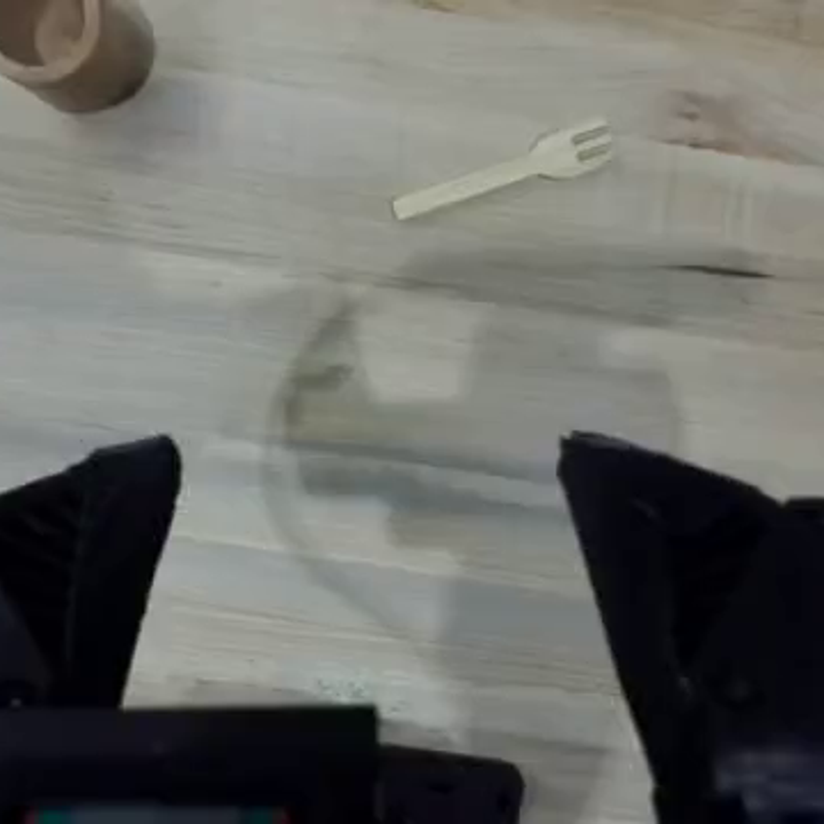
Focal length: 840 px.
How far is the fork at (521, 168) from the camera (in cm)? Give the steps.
Physical span ~ 11.4 cm
Edges: (392, 212), (611, 138)
Apparent span = sqrt((611 - 392)**2 + (212 - 138)**2) = 231 px
Distance = focal length * physical span / apparent span = 840 * 11.4 / 231 = 41.5 cm
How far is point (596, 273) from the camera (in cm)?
42.2
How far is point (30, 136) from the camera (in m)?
0.418
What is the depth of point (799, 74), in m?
0.410
